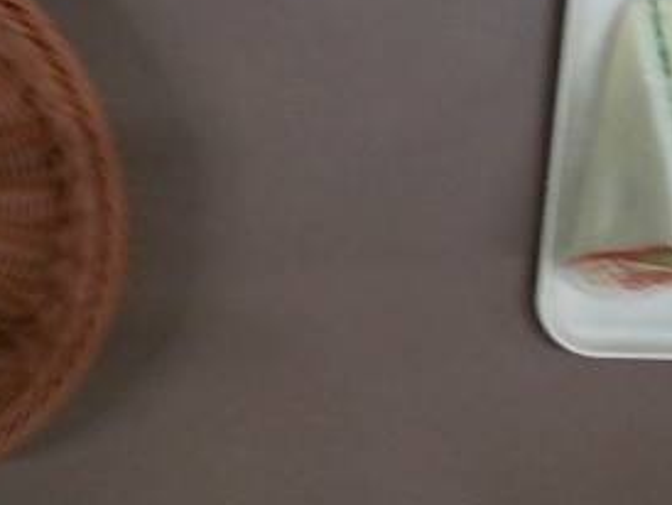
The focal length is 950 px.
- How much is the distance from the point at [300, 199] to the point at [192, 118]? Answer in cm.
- 7.0 cm
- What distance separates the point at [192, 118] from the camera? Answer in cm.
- 48.3 cm
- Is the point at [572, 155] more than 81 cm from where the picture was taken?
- nope
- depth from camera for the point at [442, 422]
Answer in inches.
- 21.2 in
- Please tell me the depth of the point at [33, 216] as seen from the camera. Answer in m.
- 0.478 m
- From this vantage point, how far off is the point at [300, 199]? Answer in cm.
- 49.9 cm
